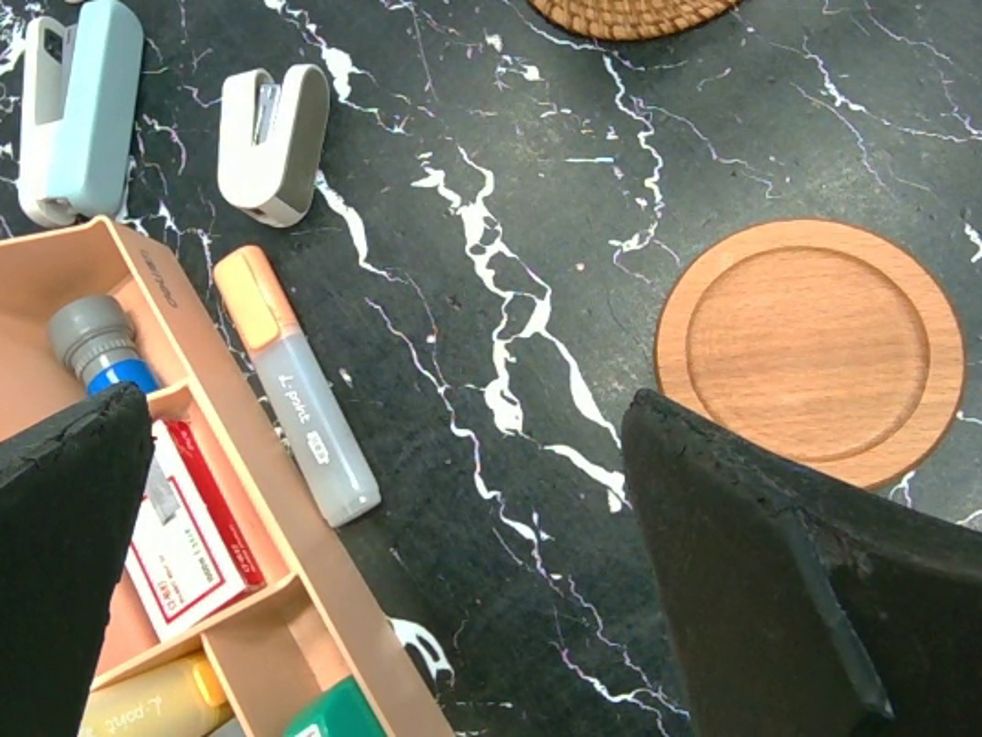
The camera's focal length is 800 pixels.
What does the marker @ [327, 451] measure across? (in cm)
I'd estimate 2.3 centimeters.
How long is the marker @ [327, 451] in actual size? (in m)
I'd guess 0.115 meters.
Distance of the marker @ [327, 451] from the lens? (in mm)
292 millimeters or so.
